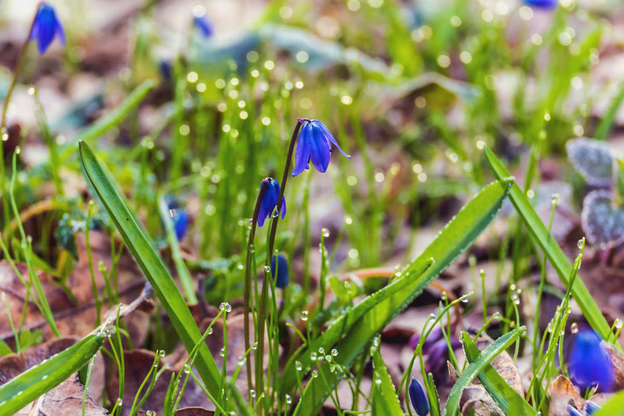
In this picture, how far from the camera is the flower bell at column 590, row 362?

The flower bell at column 590, row 362 sits 8.0 inches from the camera.

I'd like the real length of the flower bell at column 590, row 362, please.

The span of the flower bell at column 590, row 362 along its longest direction is 0.6 inches.

